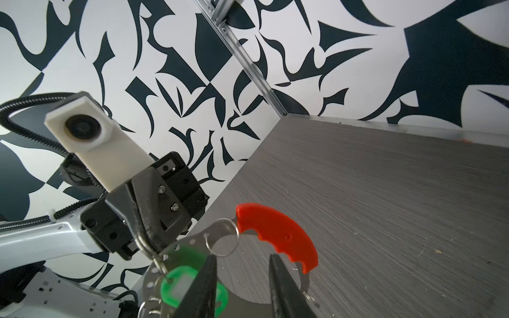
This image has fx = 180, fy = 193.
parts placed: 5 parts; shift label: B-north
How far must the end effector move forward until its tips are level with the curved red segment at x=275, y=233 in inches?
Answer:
1
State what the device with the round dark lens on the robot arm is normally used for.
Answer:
It is normally used to capture images so the robot can see what it is working on.
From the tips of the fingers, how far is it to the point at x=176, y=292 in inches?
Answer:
2
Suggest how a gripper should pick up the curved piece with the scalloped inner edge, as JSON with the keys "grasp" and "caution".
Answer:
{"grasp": "Close the fingers across the narrow width of the curved piece, near its middle.", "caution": "Use gentle force and avoid knocking the parts around it."}
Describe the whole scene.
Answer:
A robot arm with a white camera housing and black cables reaches in from the left above a grey, wood-grained surface. A red curved piece and a bright green part sit near dark gripper fingers at the bottom. The background is covered in a bold black and white pattern of abstract shapes.
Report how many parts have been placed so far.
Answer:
5 parts have been placed so far.
